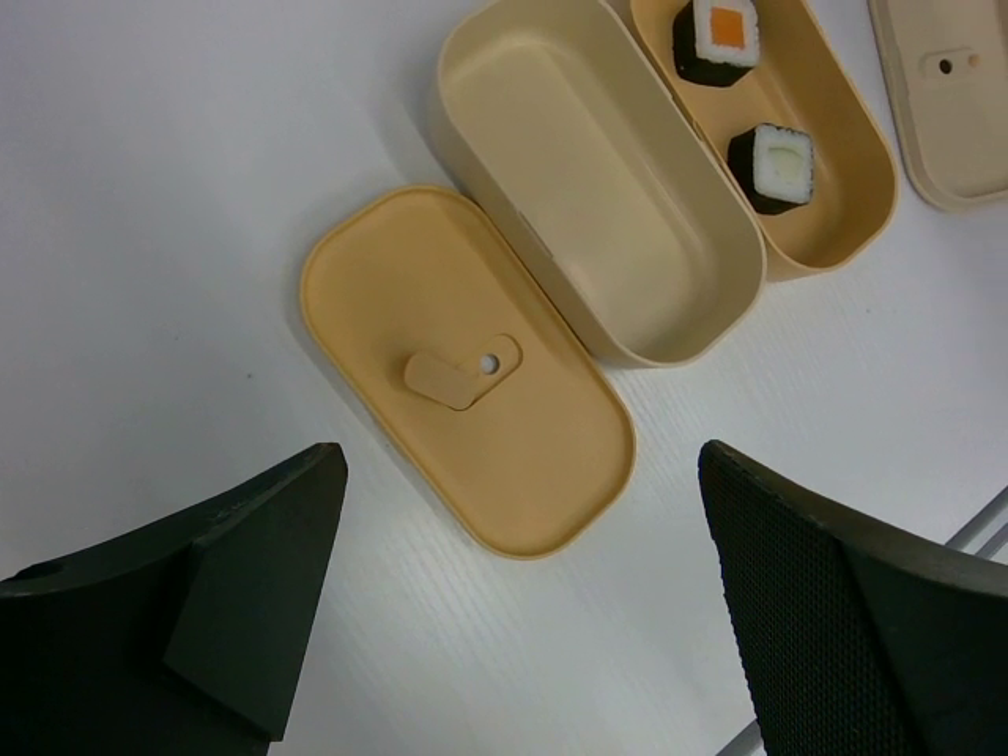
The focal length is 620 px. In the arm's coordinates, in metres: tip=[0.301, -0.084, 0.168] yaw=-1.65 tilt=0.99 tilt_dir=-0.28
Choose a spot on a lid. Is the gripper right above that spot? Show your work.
Lid: pixel (474, 457)
Where the gripper would land: (432, 448)
Offset right in the image ≈ 0.020 m
Offset up in the image ≈ -0.004 m
Image right, in the arm's axes = (cos(yaw), sin(yaw)) = (cos(-1.65), sin(-1.65)) = (-0.079, -0.997)
Image up, in the arm's axes = (-sin(yaw), cos(yaw)) = (0.997, -0.079)
Move = offset right × image right + offset up × image up = 0.020 × (-0.079, -0.997) + (-0.004) × (0.997, -0.079) = (-0.006, -0.020) m
New position = tip + move = (0.301, -0.084) + (-0.006, -0.020) = (0.295, -0.104) m
Distance to move = √((-0.006)² + (-0.020)²) = 0.021 m
Lined up (within 0.02 m)? 0.021 ≥ 0.02, so no
